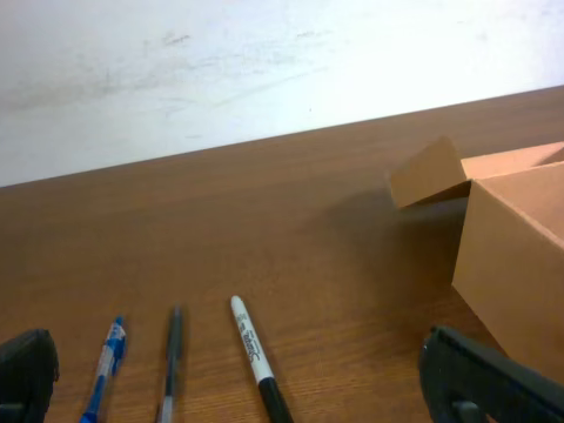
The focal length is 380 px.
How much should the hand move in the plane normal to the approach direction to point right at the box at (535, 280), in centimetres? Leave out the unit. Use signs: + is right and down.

[17.2, 6.0]

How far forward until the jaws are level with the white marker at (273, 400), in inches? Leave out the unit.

3.9

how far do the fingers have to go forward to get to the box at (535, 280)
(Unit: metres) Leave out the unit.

0.110

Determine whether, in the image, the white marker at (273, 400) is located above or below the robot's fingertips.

below

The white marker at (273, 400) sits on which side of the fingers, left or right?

right

